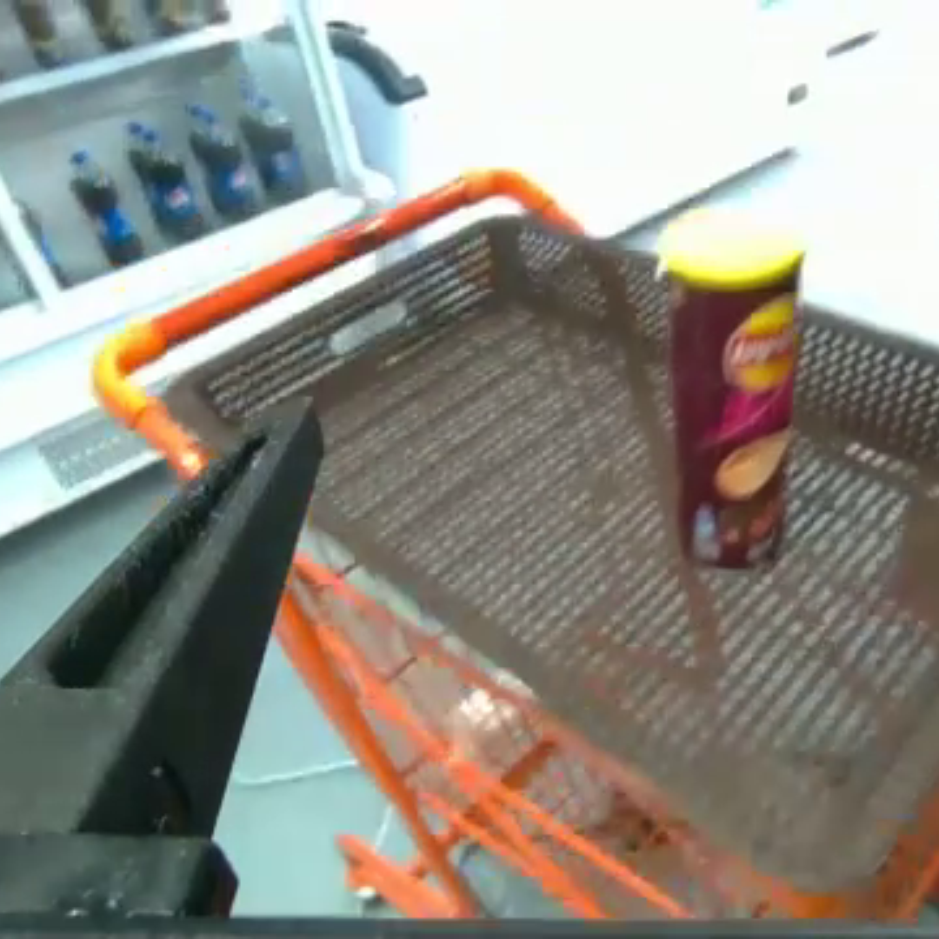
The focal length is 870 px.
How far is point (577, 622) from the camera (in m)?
0.514
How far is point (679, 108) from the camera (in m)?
2.146
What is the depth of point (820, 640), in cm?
48.3
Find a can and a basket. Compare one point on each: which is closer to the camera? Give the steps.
Can: at (731, 262), depth ≈ 39.1 cm
Basket: at (783, 744), depth ≈ 44.1 cm
Compare the depths: 39.1 < 44.1
Answer: can
